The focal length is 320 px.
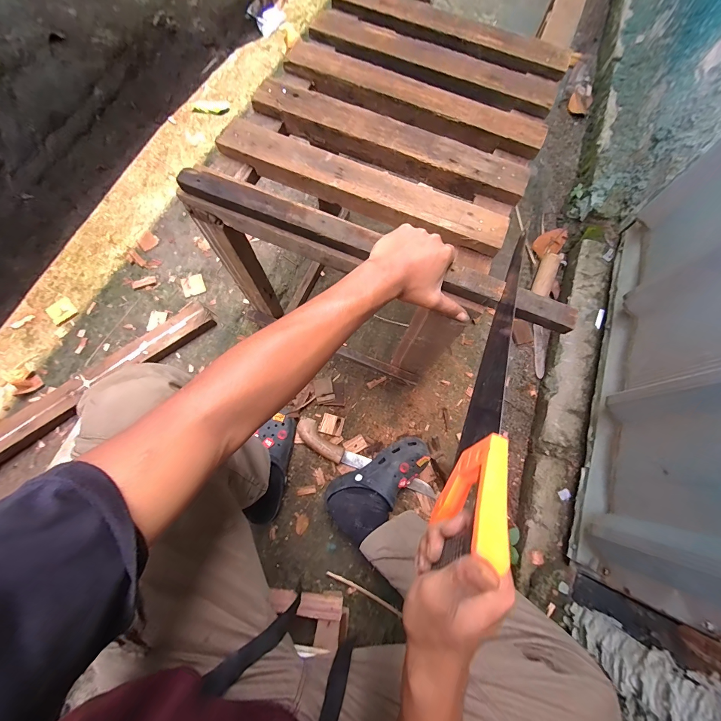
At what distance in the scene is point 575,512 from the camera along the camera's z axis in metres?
0.670

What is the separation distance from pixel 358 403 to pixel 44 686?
2.246 feet

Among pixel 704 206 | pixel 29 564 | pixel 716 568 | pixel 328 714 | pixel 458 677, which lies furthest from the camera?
pixel 704 206

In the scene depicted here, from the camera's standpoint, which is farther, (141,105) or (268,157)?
(141,105)

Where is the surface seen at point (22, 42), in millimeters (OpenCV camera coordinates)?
(-1236, -1163, 1157)

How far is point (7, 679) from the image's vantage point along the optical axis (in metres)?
0.132

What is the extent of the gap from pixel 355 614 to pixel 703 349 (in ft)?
2.669

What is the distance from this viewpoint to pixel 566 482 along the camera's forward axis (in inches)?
28.07

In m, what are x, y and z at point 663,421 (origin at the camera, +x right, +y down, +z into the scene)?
(0.509, 0.103, 0.533)

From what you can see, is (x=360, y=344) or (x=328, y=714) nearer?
(x=328, y=714)

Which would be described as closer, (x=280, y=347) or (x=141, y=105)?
(x=280, y=347)

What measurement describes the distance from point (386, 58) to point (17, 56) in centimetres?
149.4

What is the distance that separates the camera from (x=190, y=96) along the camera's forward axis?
1.084m

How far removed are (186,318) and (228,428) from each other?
0.662 metres

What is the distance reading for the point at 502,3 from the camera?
131.6cm

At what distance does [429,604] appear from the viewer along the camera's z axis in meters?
0.221

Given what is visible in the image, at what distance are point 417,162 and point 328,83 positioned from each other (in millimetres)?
235

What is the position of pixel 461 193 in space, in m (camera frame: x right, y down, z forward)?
(0.163, -0.268, 0.510)

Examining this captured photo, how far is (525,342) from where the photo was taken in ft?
2.867

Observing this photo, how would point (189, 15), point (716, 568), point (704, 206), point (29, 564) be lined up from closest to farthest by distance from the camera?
1. point (29, 564)
2. point (716, 568)
3. point (704, 206)
4. point (189, 15)

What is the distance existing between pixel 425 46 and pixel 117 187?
0.939 meters

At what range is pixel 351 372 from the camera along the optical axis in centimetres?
83.3

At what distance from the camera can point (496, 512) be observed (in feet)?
0.743
